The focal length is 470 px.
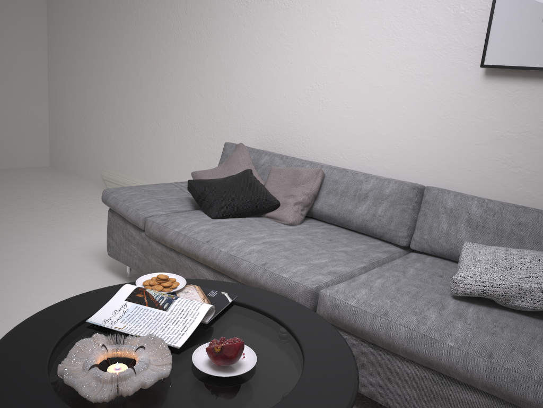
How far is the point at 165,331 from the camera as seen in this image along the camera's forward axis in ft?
4.31

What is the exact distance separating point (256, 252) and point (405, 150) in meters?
1.16

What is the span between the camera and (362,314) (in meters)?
1.65

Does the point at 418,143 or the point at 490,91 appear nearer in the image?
the point at 490,91

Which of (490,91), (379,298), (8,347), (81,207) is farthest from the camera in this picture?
(81,207)

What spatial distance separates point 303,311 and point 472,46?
1699mm

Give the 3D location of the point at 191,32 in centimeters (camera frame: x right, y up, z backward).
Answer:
(-79, 137, -374)

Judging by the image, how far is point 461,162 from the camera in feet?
8.24

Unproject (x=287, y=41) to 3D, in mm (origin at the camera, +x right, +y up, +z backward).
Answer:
(-22, 1093, -3150)

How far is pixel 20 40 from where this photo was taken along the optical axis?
16.6 feet

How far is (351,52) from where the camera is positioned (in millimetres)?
2853

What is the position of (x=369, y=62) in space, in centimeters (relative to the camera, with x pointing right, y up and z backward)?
(47, 84, -279)

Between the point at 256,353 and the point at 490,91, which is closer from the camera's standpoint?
the point at 256,353

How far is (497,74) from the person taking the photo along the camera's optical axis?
92.4 inches

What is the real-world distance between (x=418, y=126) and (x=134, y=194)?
64.7 inches

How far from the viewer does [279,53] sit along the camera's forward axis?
3206mm

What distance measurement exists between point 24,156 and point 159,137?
222 cm

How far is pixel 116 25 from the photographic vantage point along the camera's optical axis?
438cm

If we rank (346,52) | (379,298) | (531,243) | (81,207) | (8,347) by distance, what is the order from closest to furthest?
(8,347), (379,298), (531,243), (346,52), (81,207)

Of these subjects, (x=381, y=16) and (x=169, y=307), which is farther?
(x=381, y=16)

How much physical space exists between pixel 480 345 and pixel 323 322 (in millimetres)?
489

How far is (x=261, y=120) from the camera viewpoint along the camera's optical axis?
3382 mm

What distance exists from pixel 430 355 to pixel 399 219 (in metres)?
0.98
